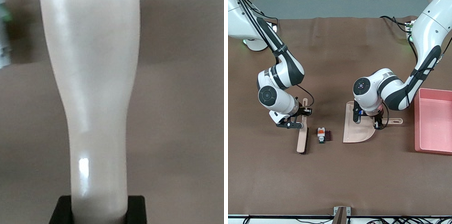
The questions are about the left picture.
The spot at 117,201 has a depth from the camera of 0.14 meters.
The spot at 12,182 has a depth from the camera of 0.25 meters.
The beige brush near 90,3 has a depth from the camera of 0.13 meters.
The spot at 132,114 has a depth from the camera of 0.21 meters.
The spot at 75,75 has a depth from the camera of 0.14 meters.
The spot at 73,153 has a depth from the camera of 0.15 meters.
